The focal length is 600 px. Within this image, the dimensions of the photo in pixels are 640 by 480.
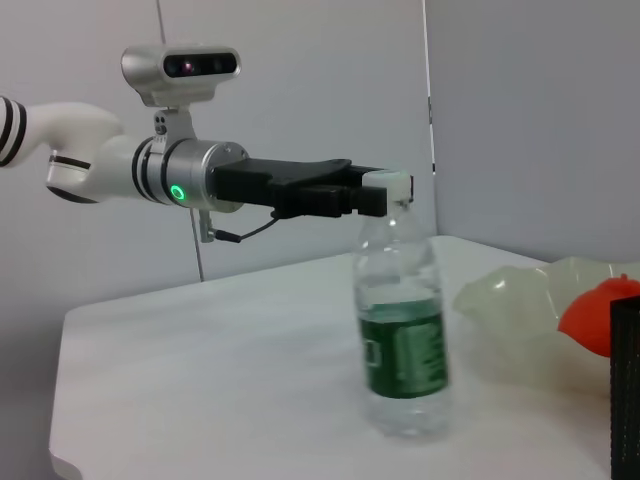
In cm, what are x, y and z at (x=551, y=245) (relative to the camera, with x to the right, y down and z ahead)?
(29.9, 0.5, 81.1)

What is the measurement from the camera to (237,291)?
828 millimetres

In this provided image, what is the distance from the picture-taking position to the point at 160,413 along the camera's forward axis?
0.500m

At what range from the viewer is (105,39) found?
2.652 ft

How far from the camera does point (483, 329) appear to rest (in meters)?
0.513

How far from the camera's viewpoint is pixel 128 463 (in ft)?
1.413

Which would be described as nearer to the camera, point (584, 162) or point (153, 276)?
point (584, 162)

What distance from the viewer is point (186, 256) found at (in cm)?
89.7

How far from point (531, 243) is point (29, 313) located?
27.22 inches

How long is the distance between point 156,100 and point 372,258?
0.725ft

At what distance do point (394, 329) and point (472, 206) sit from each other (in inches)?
22.86

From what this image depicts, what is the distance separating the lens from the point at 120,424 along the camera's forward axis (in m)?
0.489

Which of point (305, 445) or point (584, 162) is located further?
point (584, 162)

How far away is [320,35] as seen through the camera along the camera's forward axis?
91.4 cm

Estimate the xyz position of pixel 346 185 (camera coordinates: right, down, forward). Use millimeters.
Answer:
(14, -41, 445)

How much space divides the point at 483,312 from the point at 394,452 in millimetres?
185

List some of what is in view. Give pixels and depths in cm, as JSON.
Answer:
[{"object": "bottle", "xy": [401, 340], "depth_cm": 41.2}]
